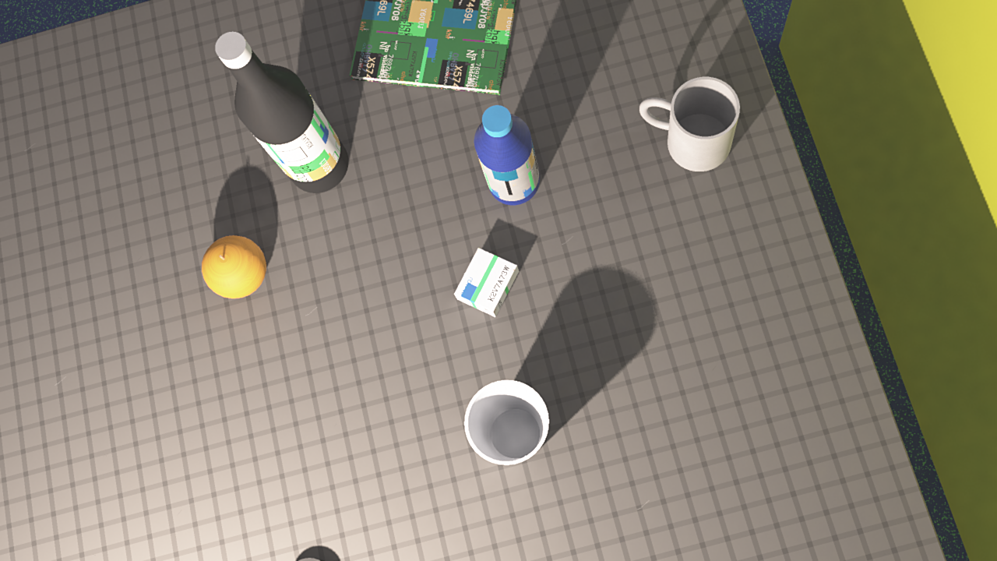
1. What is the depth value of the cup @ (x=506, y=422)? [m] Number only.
1.18
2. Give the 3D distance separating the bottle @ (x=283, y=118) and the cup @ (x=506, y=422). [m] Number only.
0.41
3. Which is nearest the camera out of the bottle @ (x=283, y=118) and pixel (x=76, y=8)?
bottle @ (x=283, y=118)
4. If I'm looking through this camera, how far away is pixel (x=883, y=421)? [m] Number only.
1.14
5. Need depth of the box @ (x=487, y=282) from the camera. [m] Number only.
1.20
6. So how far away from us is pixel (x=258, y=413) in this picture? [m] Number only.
1.22
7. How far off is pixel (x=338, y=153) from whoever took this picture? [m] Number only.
1.24
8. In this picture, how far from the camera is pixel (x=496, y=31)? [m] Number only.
1.30
